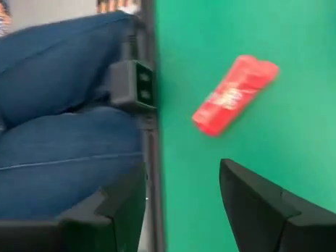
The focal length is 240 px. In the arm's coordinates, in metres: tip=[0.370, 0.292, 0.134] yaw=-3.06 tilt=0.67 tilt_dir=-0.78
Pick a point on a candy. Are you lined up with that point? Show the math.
Candy: at (234, 94)
Spot straight below the gripper: (237, 165)
Error right in the image ≈ 0.004 m
Error up in the image ≈ 0.065 m
Image right, in the arm's axes = (cos(yaw), sin(yaw)) = (cos(-3.06), sin(-3.06)) = (-0.997, -0.082)
Image up, in the arm's axes = (-sin(yaw), cos(yaw)) = (0.082, -0.997)
Move = error right × image right + error up × image up = 0.004 × (-0.997, -0.082) + 0.065 × (0.082, -0.997) = (0.001, -0.065) m
Goal = tip + move = (0.370, 0.292) + (0.001, -0.065) = (0.371, 0.227) m
Distance to move = √(0.001² + (-0.065)²) = 0.065 m
Lined up (within 0.02 m)? 0.065 ≥ 0.02, so no
